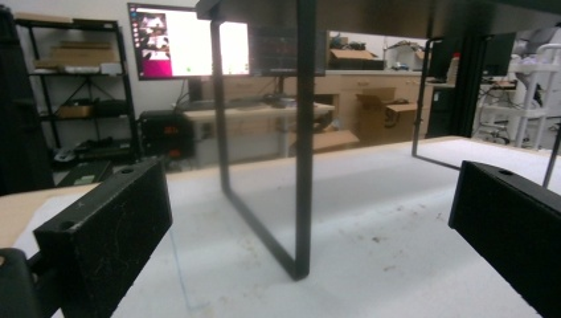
**Tell me the distance from the viewpoint to the stand @ [301, 199]. No need to be exact. Spell it out.**
nineteen centimetres

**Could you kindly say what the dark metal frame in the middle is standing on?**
The white-covered tabletop

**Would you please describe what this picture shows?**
A robot gripper's view of a white-covered table with a dark metal-framed stand on it, in a cluttered room with shelves, a lit screen and cardboard boxes in the background.

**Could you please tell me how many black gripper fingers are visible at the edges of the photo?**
There are two black gripper fingers, one on each side.

